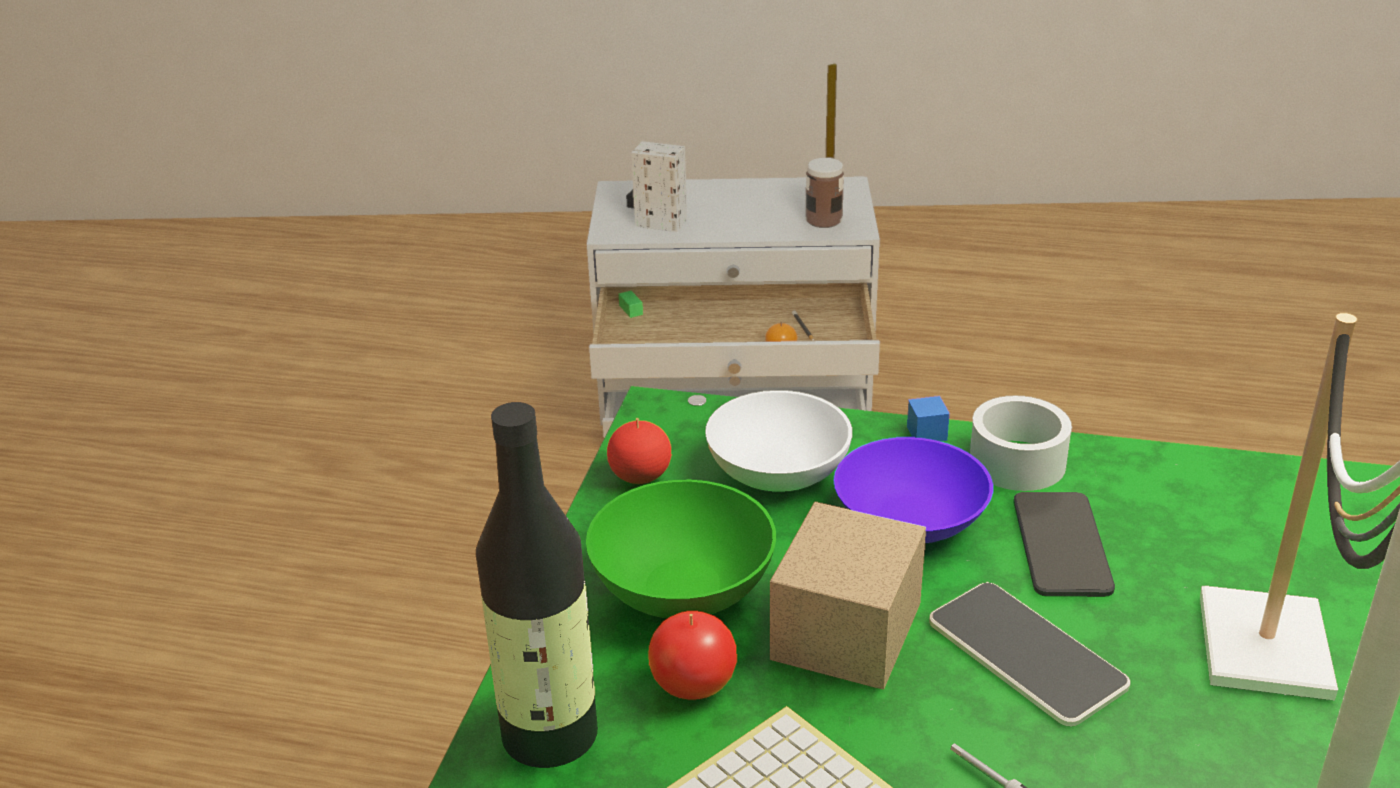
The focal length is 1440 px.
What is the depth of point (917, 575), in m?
1.21
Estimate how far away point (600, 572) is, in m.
1.21
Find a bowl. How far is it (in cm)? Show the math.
Position in the image: (778, 439)
Endpoints: (708, 441), (850, 441)
Span in the image = 850 - 708 = 142 px
Physical span ~ 14.0 cm
Depth = focal length * physical span / span in the image = 1440 * 14.0 / 142 = 142.0 cm
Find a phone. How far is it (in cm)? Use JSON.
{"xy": [1063, 545], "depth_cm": 129.9}
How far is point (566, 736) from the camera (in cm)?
109.1
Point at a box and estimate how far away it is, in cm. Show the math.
Position in the image: (846, 594)
Endpoints: (823, 673), (865, 513)
Span in the image = sqrt((865 - 823)**2 + (673 - 513)**2) = 165 px
Physical span ~ 13.9 cm
Depth = focal length * physical span / span in the image = 1440 * 13.9 / 165 = 121.3 cm
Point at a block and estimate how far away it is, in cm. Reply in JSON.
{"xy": [928, 418], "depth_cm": 143.8}
